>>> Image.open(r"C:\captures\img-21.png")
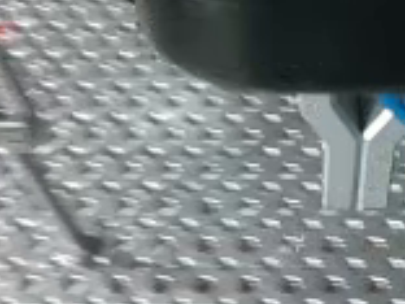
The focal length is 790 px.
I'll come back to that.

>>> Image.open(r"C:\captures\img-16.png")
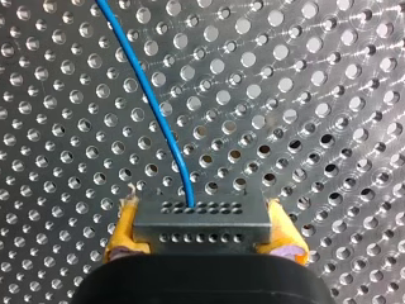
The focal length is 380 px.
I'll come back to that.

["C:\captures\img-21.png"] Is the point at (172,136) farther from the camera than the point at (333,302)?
yes

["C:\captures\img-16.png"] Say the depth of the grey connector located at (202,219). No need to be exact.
Approximately 113 mm.

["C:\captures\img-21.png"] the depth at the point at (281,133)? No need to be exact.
It's roughly 403 mm from the lens.

